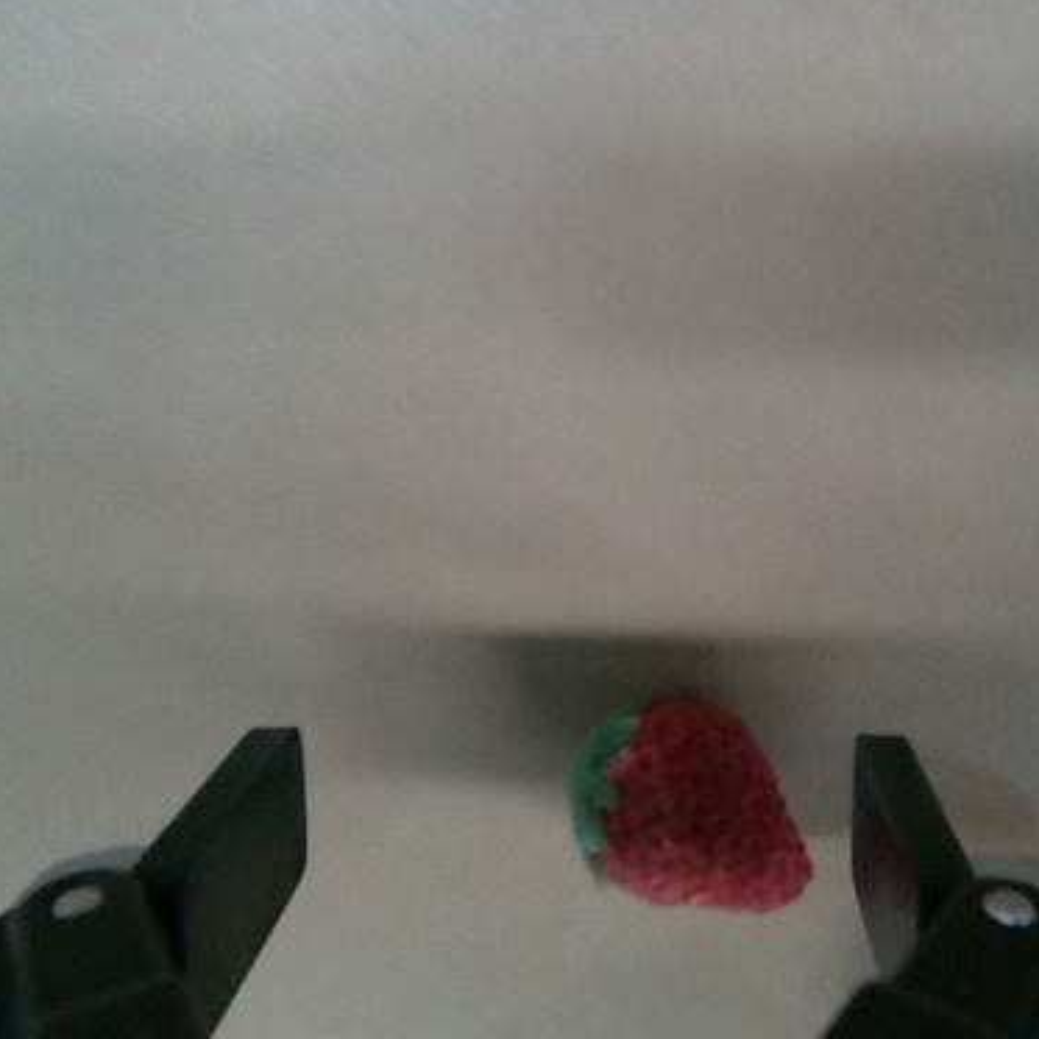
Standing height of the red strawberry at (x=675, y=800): 3 centimetres.
